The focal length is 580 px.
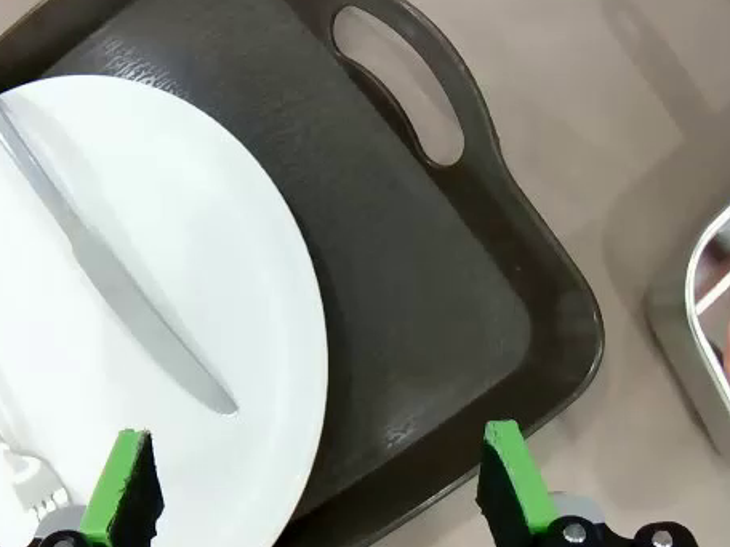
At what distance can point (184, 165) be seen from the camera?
0.750 ft

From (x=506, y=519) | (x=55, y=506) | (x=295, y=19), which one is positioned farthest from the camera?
(x=295, y=19)

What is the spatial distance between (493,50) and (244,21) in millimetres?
119

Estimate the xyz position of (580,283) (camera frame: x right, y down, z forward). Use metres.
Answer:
(0.083, 0.004, 0.213)

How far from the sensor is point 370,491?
0.222 meters

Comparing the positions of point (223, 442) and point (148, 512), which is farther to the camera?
point (223, 442)

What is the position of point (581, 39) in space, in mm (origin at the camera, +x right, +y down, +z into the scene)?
(108, -114, 255)

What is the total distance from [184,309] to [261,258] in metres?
0.038

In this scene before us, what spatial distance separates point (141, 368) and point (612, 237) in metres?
0.212

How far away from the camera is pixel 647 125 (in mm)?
250

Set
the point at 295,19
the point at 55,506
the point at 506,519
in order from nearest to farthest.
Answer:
the point at 506,519
the point at 55,506
the point at 295,19

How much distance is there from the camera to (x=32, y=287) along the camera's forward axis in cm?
22.8

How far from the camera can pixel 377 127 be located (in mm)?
249

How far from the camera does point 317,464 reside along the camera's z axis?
0.232 meters

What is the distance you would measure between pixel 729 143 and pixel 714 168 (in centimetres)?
1.9

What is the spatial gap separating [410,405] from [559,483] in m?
0.076

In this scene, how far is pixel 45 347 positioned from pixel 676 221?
0.291 meters

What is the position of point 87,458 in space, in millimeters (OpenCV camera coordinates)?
(-119, 81, 223)

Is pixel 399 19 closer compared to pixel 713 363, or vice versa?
pixel 713 363

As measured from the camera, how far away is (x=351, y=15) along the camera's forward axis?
0.259 metres

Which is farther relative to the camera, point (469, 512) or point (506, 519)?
point (469, 512)

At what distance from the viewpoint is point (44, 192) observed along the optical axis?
0.739ft

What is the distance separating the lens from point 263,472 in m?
0.214
